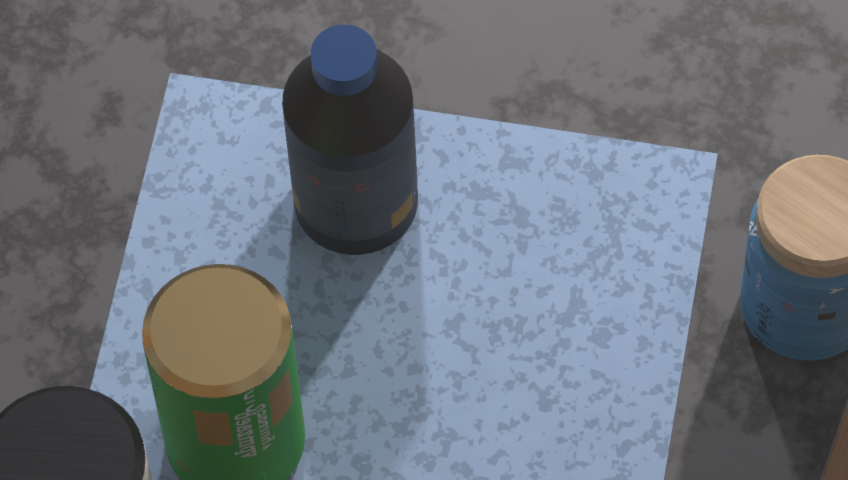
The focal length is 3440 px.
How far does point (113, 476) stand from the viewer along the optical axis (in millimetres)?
1497

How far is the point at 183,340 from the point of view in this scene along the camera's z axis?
59.59 inches

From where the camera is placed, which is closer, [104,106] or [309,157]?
[309,157]

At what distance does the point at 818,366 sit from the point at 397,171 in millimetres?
221

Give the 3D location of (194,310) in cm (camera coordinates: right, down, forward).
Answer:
(-10.1, 3.1, 152.0)

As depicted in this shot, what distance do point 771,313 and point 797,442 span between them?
0.06 m

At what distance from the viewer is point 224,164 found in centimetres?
169.5

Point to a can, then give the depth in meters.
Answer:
(224, 375), 1.505 meters

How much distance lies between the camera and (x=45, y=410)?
1513 millimetres

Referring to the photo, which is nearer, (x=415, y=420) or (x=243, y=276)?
(x=243, y=276)

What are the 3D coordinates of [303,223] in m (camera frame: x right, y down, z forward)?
(-0.058, -0.008, 1.669)

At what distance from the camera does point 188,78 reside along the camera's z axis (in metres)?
1.72

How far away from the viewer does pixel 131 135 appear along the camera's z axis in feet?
5.59

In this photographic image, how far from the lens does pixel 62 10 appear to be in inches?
68.48

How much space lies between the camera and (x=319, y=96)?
157.3 cm

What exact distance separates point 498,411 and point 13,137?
0.28 m

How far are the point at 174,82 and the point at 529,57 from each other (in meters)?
0.18

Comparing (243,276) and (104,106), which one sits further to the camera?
(104,106)
